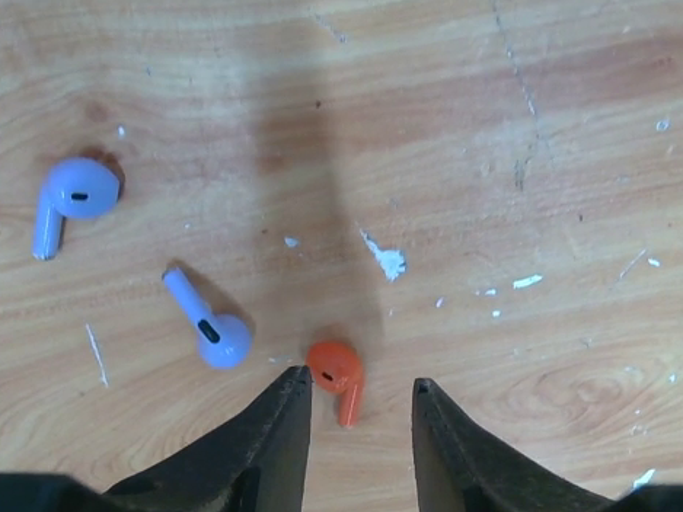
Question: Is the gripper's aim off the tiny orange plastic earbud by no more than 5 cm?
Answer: yes

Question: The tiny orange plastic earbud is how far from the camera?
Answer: 17 cm

